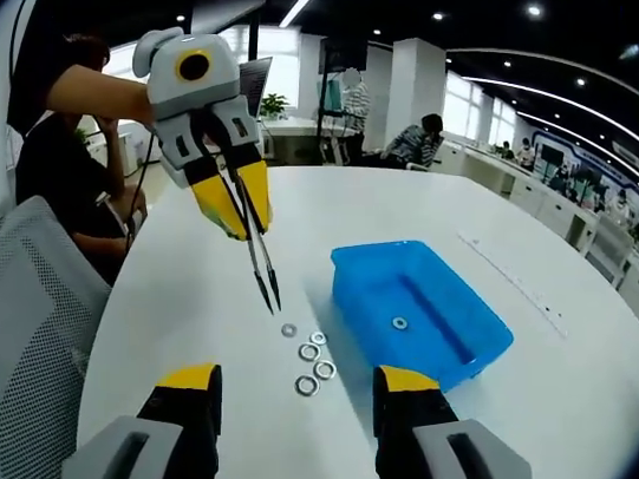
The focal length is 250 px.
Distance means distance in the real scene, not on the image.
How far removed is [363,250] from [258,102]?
0.69m

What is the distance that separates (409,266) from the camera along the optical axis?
295mm

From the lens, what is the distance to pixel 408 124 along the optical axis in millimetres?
3694

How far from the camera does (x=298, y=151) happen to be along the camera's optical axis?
2.80 m

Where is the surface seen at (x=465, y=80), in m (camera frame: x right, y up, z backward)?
(3.302, 3.555, -4.000)

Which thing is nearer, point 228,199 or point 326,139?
point 228,199

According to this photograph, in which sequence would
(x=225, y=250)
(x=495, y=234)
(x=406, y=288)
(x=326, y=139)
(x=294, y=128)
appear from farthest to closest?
(x=326, y=139), (x=294, y=128), (x=495, y=234), (x=225, y=250), (x=406, y=288)

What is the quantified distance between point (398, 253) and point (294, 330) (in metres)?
0.15

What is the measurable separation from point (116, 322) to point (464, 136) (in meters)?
6.09

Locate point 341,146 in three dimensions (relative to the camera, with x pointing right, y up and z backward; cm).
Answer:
(23.0, 91.4, -234.2)

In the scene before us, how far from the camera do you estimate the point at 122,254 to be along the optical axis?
0.53m

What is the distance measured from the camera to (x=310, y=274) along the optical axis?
299 mm

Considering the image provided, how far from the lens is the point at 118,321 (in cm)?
18.9

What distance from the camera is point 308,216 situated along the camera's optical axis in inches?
17.33

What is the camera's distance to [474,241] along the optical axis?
43.2 centimetres

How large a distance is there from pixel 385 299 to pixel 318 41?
477.3 centimetres

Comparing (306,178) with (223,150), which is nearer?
(223,150)

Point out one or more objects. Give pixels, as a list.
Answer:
- tweezers (262,284)
